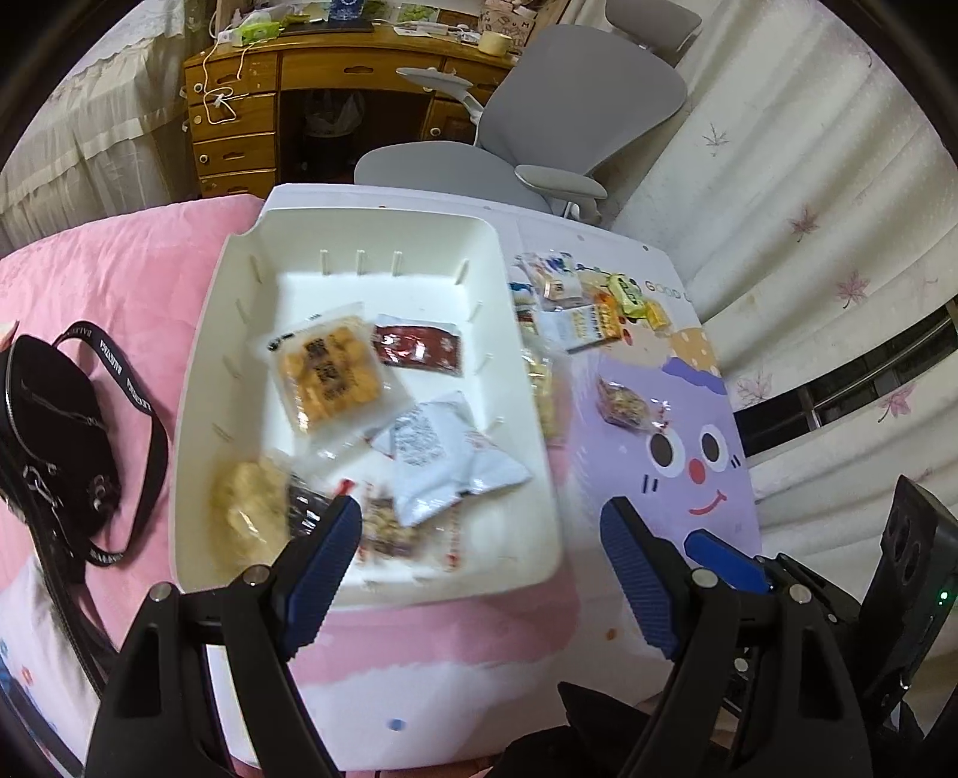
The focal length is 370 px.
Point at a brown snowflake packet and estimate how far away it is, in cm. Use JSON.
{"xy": [400, 342], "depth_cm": 32.8}
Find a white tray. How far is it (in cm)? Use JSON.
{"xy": [300, 263], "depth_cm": 32.7}
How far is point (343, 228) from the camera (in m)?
0.302
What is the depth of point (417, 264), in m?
0.361
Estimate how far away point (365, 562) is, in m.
0.258
